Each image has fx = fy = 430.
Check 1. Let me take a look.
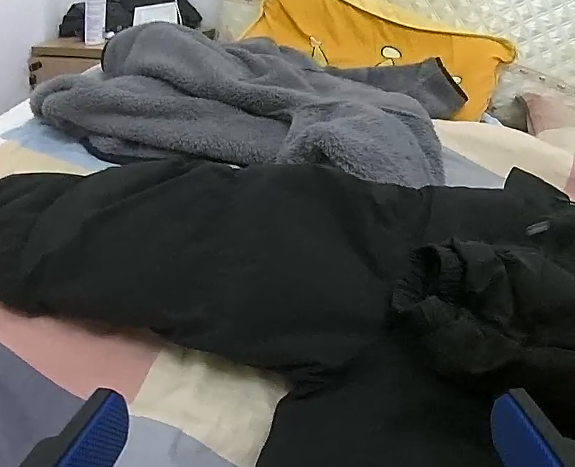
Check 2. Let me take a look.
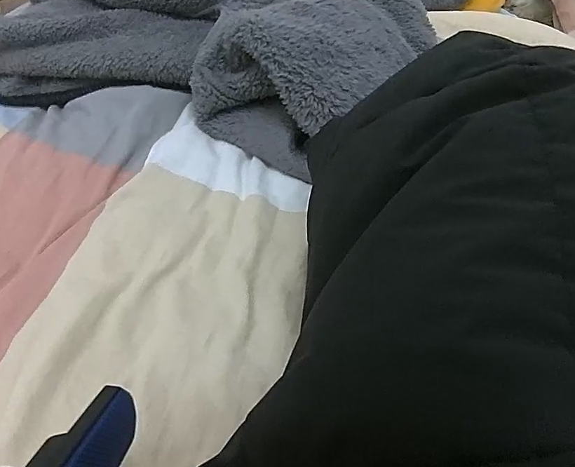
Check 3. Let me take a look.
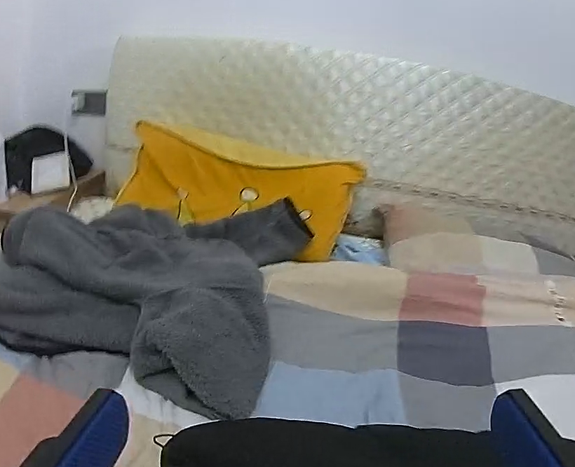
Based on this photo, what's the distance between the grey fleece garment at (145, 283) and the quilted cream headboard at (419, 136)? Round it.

Approximately 85 centimeters

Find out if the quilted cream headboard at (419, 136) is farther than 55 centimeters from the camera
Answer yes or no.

Yes

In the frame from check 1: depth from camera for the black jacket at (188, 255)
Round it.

Approximately 30 centimeters

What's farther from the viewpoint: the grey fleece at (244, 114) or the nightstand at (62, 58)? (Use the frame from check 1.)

The nightstand

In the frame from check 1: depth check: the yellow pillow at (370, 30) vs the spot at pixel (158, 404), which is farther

The yellow pillow at (370, 30)

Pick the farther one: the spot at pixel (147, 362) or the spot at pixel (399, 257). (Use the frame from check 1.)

The spot at pixel (399, 257)

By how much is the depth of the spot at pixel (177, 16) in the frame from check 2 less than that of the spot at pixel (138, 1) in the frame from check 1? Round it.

77 centimeters

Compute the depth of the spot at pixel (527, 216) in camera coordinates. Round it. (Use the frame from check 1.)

Approximately 40 centimeters

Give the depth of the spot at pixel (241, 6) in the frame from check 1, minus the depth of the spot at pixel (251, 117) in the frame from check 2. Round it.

78 centimeters

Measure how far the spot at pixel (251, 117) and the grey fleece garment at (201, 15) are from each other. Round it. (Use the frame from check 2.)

Approximately 15 centimeters

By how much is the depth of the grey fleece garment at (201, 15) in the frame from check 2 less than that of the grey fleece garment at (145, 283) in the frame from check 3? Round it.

30 centimeters

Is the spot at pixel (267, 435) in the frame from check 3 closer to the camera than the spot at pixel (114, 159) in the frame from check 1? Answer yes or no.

Yes

